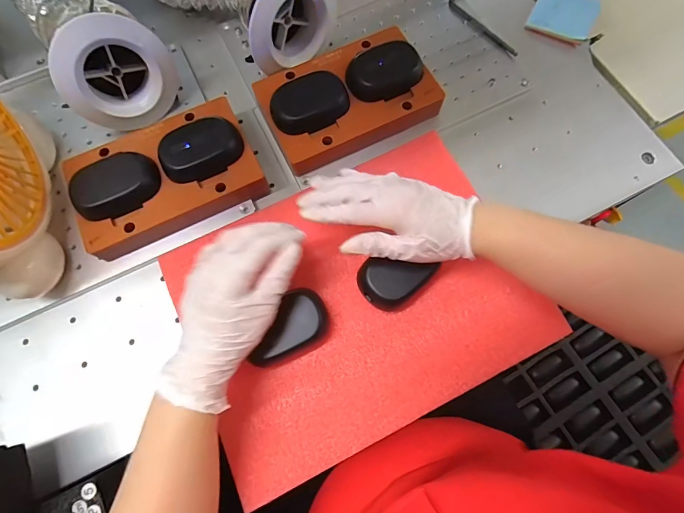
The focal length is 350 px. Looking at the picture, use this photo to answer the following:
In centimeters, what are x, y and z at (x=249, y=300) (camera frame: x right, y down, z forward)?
(-7.0, 3.3, 26.6)

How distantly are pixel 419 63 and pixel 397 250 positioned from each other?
0.239 meters

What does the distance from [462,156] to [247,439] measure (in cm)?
37.5

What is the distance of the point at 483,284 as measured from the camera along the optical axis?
0.364 meters

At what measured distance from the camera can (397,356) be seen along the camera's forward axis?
344mm

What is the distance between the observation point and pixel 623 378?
658mm

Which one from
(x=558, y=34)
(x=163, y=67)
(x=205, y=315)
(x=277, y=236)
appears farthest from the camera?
(x=558, y=34)

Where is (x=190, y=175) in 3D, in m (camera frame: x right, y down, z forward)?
(-0.160, -0.085, 0.374)

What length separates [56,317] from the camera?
14.84 inches

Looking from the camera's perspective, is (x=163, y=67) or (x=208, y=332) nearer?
(x=208, y=332)

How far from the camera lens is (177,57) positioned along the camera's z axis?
468 mm

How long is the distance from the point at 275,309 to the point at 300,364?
8.8 cm

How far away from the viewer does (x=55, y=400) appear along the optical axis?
0.354 meters

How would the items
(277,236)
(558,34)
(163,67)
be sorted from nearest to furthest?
(277,236) → (163,67) → (558,34)

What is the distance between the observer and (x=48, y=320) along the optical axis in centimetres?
37.6

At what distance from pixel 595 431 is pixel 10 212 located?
933mm

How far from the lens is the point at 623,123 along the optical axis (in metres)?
0.429

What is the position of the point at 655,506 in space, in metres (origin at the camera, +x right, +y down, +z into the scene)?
(0.163, 0.130, 0.183)

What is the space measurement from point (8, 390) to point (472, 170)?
0.544 m

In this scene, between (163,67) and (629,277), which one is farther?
(163,67)

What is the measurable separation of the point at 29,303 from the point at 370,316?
358 millimetres

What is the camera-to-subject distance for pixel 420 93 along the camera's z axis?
402 millimetres

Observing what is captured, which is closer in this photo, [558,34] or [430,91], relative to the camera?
[430,91]
